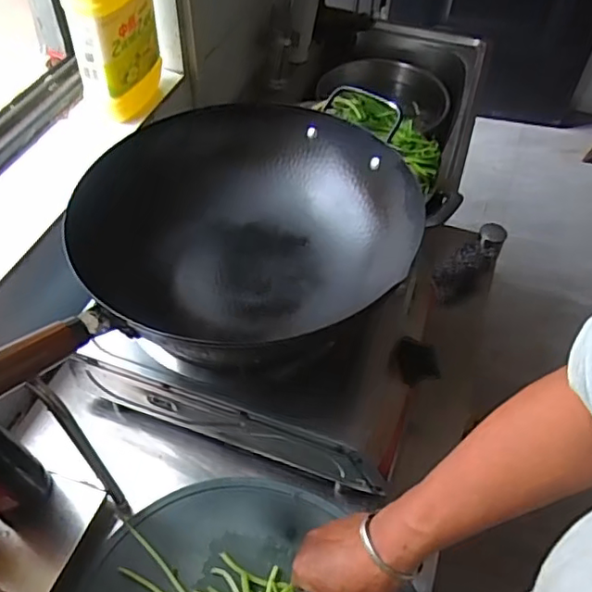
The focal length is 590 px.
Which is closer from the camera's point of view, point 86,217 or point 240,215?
point 86,217

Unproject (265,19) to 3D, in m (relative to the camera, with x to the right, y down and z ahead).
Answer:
(-0.061, -0.530, 1.143)

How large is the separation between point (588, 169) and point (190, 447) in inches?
86.24

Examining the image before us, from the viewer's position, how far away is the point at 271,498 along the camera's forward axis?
2.028 ft

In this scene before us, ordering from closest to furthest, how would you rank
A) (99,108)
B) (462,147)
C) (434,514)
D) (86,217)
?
(434,514)
(86,217)
(99,108)
(462,147)

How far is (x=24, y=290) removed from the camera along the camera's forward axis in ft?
2.035

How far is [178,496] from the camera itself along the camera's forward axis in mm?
615

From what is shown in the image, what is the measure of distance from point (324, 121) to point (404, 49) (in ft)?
2.573

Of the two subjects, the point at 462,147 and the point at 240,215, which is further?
the point at 462,147

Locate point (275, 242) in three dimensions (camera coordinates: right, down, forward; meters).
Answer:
(-0.025, -0.061, 0.679)

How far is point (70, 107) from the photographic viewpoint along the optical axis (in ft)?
2.671

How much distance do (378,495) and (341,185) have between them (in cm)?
34.1

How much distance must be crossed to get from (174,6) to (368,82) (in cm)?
61.3

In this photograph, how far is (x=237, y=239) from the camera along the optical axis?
678mm

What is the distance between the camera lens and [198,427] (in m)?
0.647

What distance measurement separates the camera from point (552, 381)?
1.283ft

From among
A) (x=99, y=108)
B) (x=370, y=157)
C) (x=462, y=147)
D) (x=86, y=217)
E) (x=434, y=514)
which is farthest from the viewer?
(x=462, y=147)

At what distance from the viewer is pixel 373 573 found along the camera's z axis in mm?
450

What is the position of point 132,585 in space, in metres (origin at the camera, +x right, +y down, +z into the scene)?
(-0.159, 0.280, 0.558)

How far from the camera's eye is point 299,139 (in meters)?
0.697

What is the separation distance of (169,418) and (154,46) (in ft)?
1.639

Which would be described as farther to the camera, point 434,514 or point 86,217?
point 86,217

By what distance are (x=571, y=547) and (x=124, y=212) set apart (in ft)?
1.631
